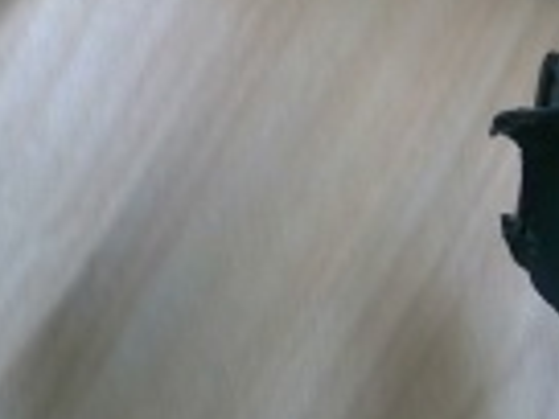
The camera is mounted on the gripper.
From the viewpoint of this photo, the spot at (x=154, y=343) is 11.8 centimetres away.
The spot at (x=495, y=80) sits 13.5 centimetres from the camera.
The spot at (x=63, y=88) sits 13.0 centimetres from the camera.
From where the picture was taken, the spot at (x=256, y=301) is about 12.1 centimetres away.
